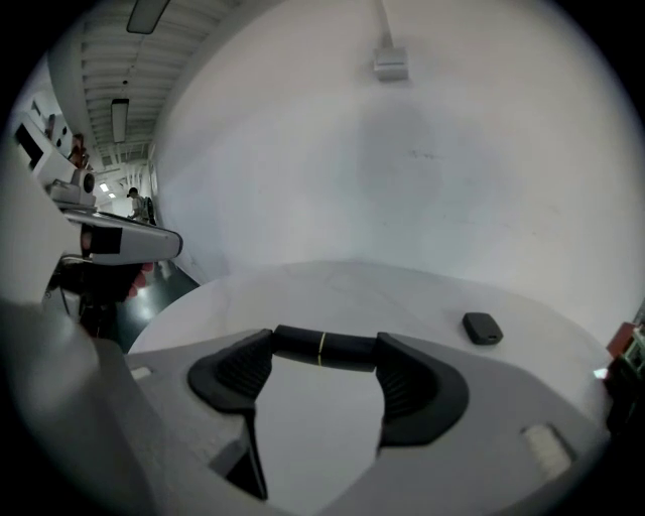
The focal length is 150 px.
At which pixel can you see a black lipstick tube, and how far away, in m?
(349, 349), 0.087 m

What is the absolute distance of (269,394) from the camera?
5.64 inches

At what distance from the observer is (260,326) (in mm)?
245

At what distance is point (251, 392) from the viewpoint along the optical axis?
0.061 m

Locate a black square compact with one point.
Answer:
(482, 328)

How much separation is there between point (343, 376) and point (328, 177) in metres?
0.480

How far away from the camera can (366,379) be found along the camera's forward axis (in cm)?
16.1

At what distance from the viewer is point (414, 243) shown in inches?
15.22

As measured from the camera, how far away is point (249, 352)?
0.219 ft

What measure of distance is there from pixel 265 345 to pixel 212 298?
31.7cm

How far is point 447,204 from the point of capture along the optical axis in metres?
0.311

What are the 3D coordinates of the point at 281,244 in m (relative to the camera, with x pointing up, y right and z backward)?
(0.058, -0.168, -0.621)

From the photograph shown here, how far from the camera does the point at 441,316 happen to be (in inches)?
9.48

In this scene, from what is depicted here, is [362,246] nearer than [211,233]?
Yes

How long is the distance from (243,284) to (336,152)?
45.1 centimetres

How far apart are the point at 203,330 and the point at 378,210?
495 millimetres

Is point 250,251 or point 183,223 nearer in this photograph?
point 250,251

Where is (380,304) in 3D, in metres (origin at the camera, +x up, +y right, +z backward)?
(-0.094, 0.118, -0.290)
